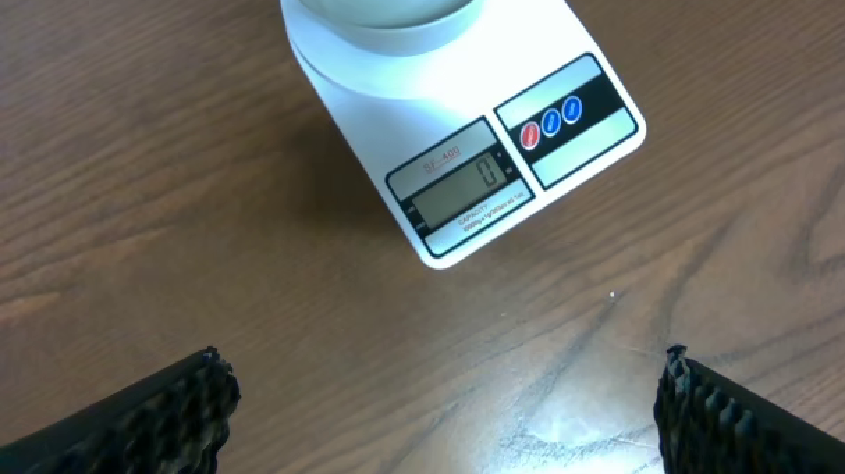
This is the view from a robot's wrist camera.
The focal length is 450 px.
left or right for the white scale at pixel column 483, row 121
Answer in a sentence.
From the hand's current position, the white scale is to the right.
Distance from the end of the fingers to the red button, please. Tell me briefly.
The red button sits 18.9 cm from the gripper's fingertips.
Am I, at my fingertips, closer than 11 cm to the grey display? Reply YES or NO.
NO.
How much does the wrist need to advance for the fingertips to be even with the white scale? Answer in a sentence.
In the pointing direction, the distance still to close between the jaws and the white scale is 18.5 cm.
